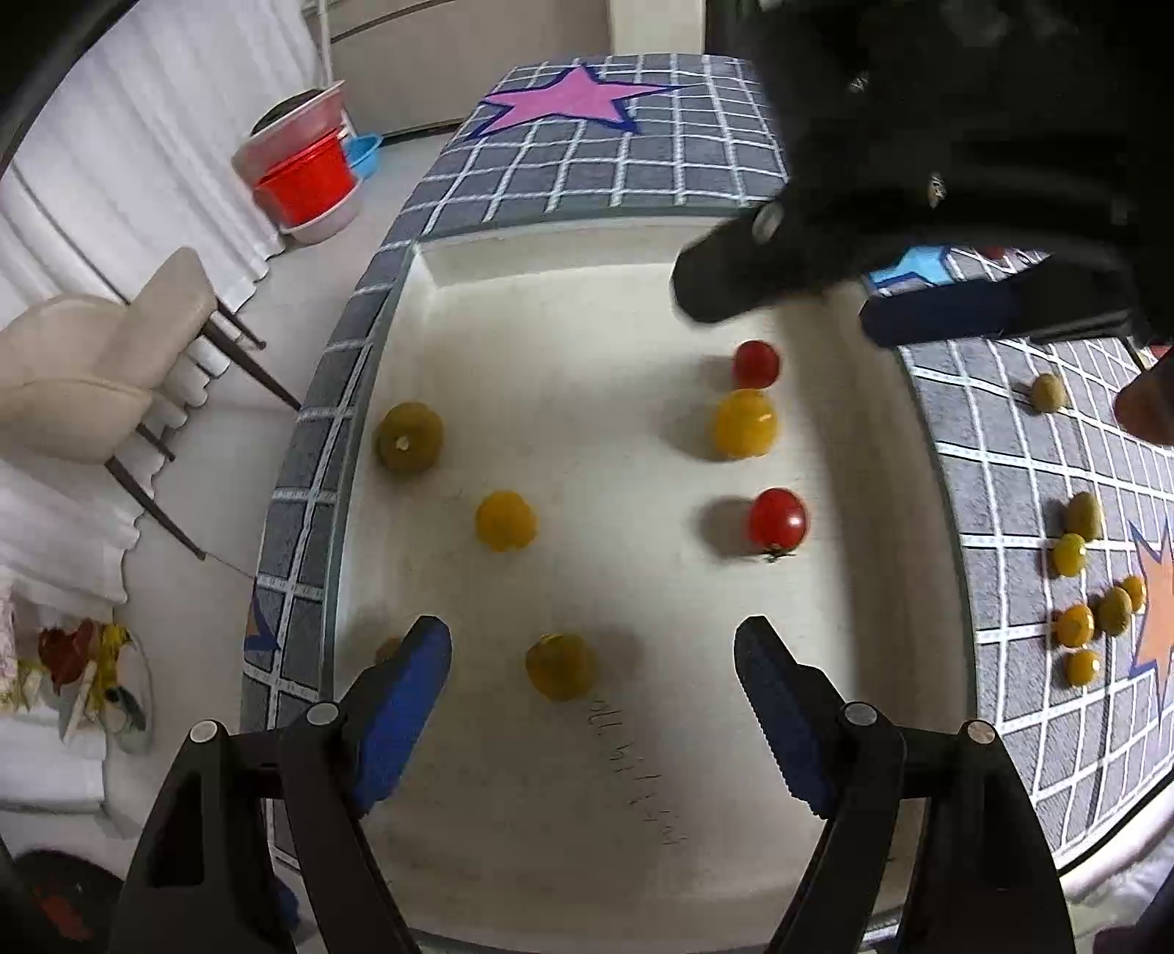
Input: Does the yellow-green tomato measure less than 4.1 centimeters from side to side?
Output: yes
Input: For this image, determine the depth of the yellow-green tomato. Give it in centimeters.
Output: 13
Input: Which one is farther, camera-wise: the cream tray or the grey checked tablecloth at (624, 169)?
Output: grey checked tablecloth
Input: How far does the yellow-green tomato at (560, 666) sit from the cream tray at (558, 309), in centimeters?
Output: 16
